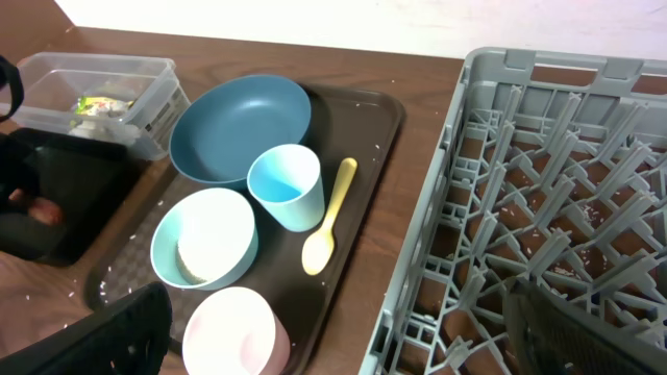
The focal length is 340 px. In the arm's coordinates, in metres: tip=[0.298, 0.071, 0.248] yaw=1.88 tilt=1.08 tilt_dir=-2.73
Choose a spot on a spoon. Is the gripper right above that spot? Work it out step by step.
Spoon: pixel (318, 246)
Going straight down, the gripper lands: below the image
Error right in the image ≈ -0.062 m
Error up in the image ≈ 0.145 m
Image right, in the arm's axes = (cos(yaw), sin(yaw)) = (cos(1.88), sin(1.88)) = (-0.304, 0.953)
Image up, in the arm's axes = (-sin(yaw), cos(yaw)) = (-0.953, -0.304)
Move = error right · image right + error up · image up = -0.062 · (-0.304, 0.953) + 0.145 · (-0.953, -0.304) = (-0.119, -0.103) m
Target = tip + move = (0.298, 0.071) + (-0.119, -0.103) = (0.179, -0.032) m
Distance to move = √((-0.119)² + (-0.103)²) = 0.157 m
Lined up (within 0.02 m)? 0.157 ≥ 0.02, so no
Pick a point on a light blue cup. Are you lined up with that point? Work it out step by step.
Light blue cup: pixel (283, 173)
Going straight down, the gripper lands: below the image
Error right in the image ≈ -0.093 m
Error up in the image ≈ 0.215 m
Image right, in the arm's axes = (cos(yaw), sin(yaw)) = (cos(1.88), sin(1.88)) = (-0.304, 0.953)
Image up, in the arm's axes = (-sin(yaw), cos(yaw)) = (-0.953, -0.304)
Move = error right · image right + error up · image up = -0.093 · (-0.304, 0.953) + 0.215 · (-0.953, -0.304) = (-0.177, -0.154) m
Target = tip + move = (0.298, 0.071) + (-0.177, -0.154) = (0.121, -0.083) m
Distance to move = √((-0.177)² + (-0.154)²) = 0.235 m
Lined up (within 0.02 m)? 0.235 ≥ 0.02, so no
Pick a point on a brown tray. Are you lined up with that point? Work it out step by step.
Brown tray: pixel (357, 116)
Going straight down, the gripper lands: below the image
Error right in the image ≈ -0.009 m
Error up in the image ≈ 0.352 m
Image right, in the arm's axes = (cos(yaw), sin(yaw)) = (cos(1.88), sin(1.88)) = (-0.304, 0.953)
Image up, in the arm's axes = (-sin(yaw), cos(yaw)) = (-0.953, -0.304)
Move = error right · image right + error up · image up = -0.009 · (-0.304, 0.953) + 0.352 · (-0.953, -0.304) = (-0.333, -0.116) m
Target = tip + move = (0.298, 0.071) + (-0.333, -0.116) = (-0.035, -0.045) m
Distance to move = √((-0.333)² + (-0.116)²) = 0.353 m
Lined up (within 0.02 m)? 0.353 ≥ 0.02, so no
